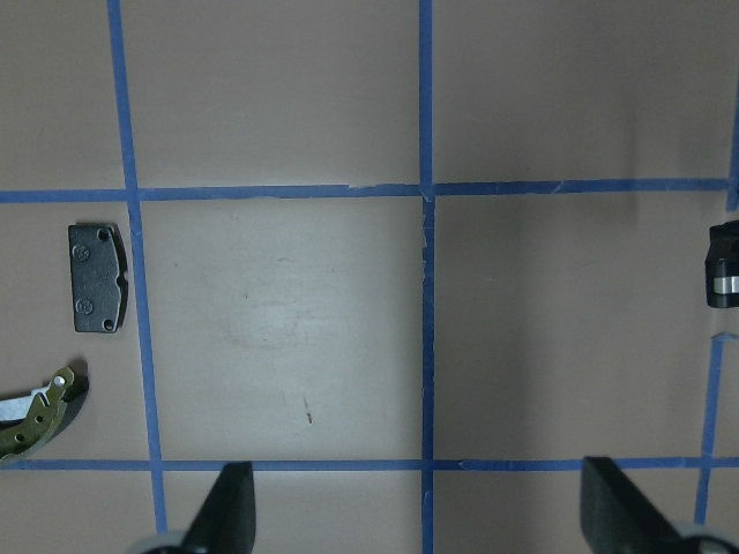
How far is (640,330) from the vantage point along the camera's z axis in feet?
1.459

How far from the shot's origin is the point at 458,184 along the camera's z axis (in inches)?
16.85

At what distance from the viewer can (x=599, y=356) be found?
0.449 metres

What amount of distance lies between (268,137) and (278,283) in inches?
4.63

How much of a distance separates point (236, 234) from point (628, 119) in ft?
1.063

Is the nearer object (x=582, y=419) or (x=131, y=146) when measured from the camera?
(x=131, y=146)

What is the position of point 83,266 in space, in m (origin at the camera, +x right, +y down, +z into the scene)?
(-0.236, -0.011, 0.436)

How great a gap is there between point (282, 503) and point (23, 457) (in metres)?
0.223

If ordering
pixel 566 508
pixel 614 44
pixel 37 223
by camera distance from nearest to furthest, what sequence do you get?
pixel 614 44 < pixel 37 223 < pixel 566 508

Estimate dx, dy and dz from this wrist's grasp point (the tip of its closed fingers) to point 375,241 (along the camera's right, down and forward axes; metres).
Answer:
(-0.010, -0.088, 0.277)

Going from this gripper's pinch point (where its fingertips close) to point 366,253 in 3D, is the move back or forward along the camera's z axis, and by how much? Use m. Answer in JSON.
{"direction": "forward", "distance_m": 0.279}

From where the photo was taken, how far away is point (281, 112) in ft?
1.383

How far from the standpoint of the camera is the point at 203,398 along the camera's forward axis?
1.524ft

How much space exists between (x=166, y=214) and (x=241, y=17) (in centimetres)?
16.4

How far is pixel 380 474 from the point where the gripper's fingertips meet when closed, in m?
0.333

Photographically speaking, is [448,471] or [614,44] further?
[448,471]

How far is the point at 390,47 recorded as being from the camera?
0.411m

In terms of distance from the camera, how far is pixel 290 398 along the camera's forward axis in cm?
46.3

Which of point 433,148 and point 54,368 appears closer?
point 433,148

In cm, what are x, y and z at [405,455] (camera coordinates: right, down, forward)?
(2.9, 15.4, 46.9)

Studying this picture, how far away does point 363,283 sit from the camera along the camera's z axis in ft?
1.456

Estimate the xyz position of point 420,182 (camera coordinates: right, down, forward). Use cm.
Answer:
(3.9, -7.7, 42.8)

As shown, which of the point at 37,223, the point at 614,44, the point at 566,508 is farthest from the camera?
the point at 566,508

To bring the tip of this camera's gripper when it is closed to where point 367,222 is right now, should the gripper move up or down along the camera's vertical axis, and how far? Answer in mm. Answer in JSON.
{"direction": "up", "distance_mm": 104}

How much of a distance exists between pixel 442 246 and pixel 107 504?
0.380 m

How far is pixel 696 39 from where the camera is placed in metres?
0.405

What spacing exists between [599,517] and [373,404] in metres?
0.337
